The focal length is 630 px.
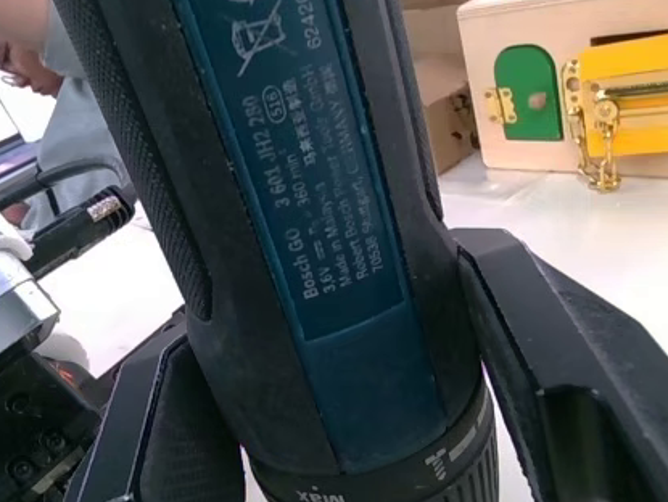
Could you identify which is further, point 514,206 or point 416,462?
point 514,206

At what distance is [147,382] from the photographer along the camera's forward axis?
0.237ft

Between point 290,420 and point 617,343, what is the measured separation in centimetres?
3.6

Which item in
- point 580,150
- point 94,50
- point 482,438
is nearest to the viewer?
point 94,50

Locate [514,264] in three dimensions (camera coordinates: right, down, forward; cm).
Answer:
(2.1, 0.2, 7.5)

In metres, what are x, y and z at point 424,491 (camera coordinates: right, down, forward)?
(0.011, 0.031, 0.081)

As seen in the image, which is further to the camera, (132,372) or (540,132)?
(540,132)

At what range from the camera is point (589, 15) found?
396 millimetres

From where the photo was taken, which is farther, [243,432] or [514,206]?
[514,206]

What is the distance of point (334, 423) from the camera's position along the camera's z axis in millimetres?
74

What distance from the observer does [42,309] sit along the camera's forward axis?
13.4cm

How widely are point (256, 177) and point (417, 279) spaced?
0.073 ft

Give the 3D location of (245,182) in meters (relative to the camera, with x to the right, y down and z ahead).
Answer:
(-0.009, -0.007, 0.061)

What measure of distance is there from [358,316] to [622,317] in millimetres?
27

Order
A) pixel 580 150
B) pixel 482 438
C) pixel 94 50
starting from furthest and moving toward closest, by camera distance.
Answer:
pixel 580 150, pixel 482 438, pixel 94 50

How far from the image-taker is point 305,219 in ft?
0.208

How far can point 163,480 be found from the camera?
0.063 metres

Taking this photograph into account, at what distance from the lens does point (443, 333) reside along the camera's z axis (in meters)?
0.076

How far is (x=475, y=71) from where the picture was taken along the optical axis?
469mm

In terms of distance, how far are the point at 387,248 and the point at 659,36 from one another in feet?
1.211

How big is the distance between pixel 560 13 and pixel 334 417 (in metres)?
0.399

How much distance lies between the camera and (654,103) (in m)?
0.383
